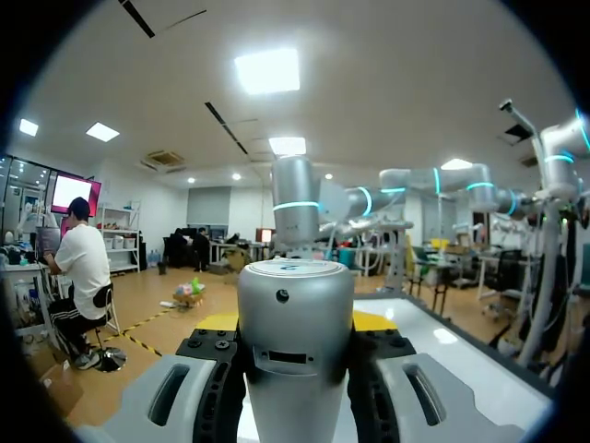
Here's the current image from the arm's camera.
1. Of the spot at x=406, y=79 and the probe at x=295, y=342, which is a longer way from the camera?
spot at x=406, y=79
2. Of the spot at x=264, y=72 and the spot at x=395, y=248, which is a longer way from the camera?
spot at x=395, y=248
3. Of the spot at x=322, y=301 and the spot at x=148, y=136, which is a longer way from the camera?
spot at x=148, y=136
